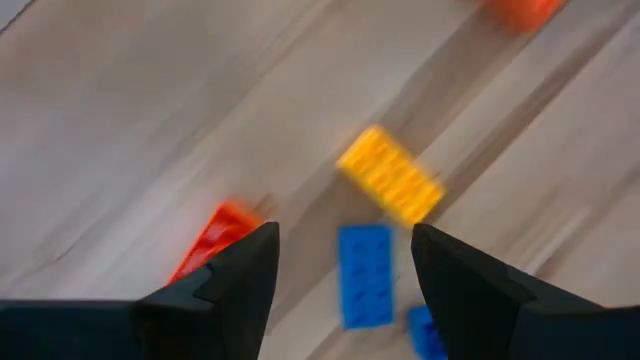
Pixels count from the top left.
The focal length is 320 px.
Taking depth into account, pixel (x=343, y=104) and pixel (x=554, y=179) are 17 cm apart.
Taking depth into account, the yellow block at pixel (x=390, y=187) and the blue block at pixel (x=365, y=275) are 6 cm apart.
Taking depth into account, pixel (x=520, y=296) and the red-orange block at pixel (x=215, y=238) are 17 cm apart.
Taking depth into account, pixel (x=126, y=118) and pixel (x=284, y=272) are 14 cm apart.
